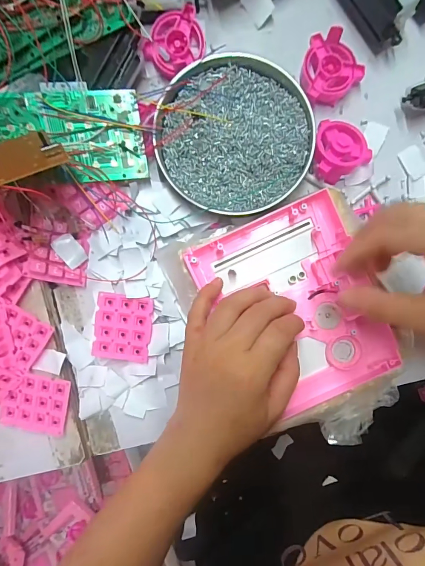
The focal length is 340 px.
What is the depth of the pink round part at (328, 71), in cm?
30.3
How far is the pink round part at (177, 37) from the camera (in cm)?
30.2
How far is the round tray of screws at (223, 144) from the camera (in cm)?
30.3
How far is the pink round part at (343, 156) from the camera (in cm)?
30.9
